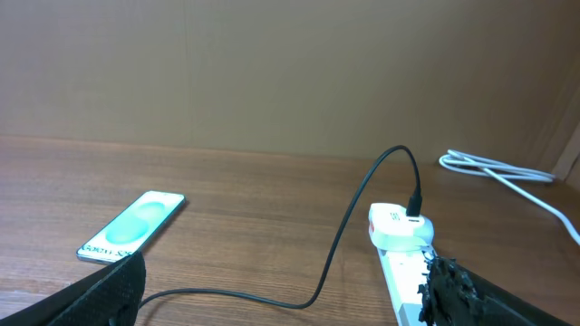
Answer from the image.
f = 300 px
### In pixel coordinates, is x of the phone minus x of the white adapter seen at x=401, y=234 negative or positive?
negative

### If a bug swapped left and right in a detector, which object would it wrongly call the right one, the white adapter or the phone?
the phone

